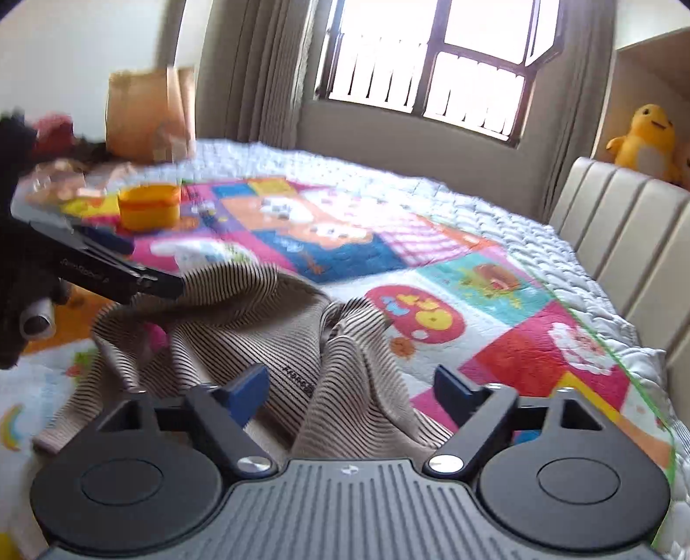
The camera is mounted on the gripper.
Please give distance of the surface at (560, 67) from the brown paper bag near (150, 114).
Options: 1977 centimetres | 944 centimetres | 215 centimetres | 451 centimetres
215 centimetres
dist the surface at (384, 223) to the surface at (121, 438)?
Options: 106 centimetres | 53 centimetres | 75 centimetres
53 centimetres
How far into the scene is the brown paper bag near (150, 114), counting from the camera?
Options: 128 centimetres | 192 centimetres | 85 centimetres
85 centimetres
Is the surface at (243, 151) at less than 200 centimetres from the camera?
Options: Yes | No
Yes
